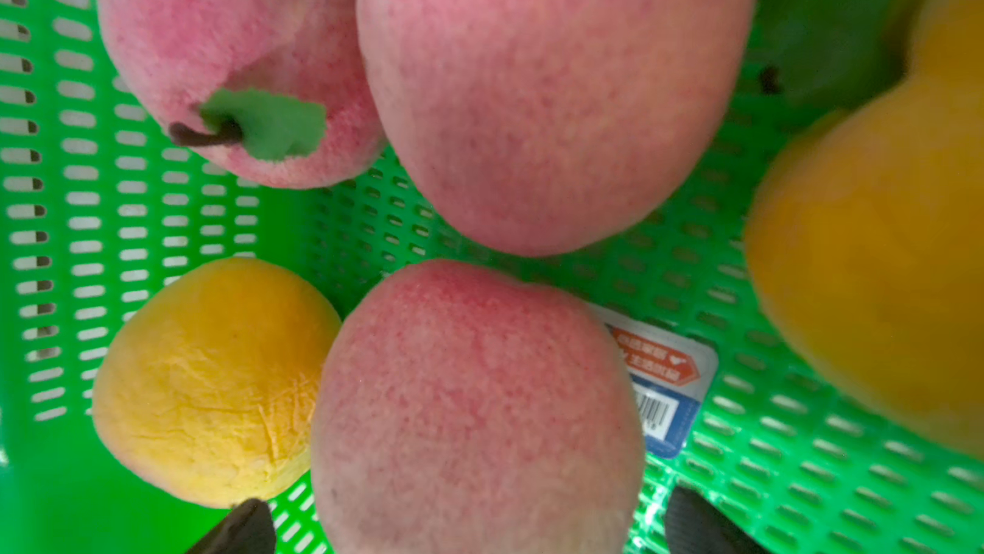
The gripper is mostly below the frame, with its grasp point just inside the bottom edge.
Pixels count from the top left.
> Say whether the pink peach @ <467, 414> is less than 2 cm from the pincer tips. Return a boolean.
False
